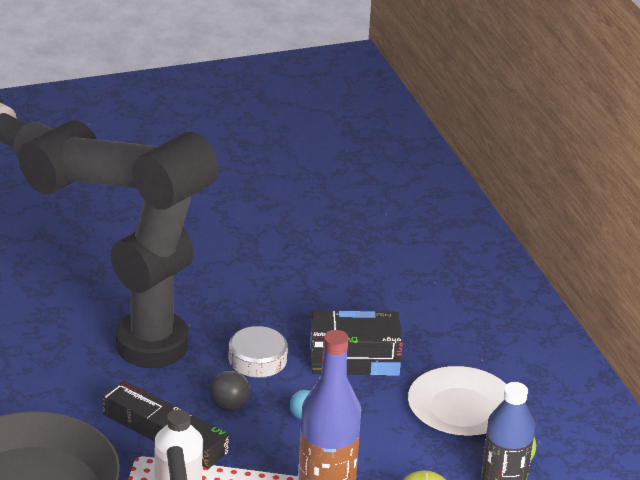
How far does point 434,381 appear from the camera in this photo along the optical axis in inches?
116.45

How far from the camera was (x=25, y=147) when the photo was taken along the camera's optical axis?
2.892m

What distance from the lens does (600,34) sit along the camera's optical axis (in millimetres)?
2889

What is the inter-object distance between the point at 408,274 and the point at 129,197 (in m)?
0.483

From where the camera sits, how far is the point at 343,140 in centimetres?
350.2

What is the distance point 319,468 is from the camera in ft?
8.638

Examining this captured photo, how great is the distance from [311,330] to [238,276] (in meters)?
0.205

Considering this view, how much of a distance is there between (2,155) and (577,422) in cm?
109.9

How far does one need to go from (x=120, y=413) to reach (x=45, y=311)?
0.289 metres

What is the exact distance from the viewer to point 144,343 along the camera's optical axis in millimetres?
2960

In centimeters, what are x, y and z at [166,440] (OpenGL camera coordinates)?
(-20.0, -26.2, -267.8)

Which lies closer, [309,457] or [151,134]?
[309,457]

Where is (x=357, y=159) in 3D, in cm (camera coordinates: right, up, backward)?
(6.3, 13.6, -345.5)

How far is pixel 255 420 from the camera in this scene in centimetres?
288.6

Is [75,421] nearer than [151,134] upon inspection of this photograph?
Yes

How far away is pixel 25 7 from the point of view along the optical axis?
5.201 meters

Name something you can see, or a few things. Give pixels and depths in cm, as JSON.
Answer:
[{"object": "bottle", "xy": [180, 438], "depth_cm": 267.4}, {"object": "plate", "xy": [456, 399], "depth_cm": 293.9}]

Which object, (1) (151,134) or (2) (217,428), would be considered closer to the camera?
(2) (217,428)
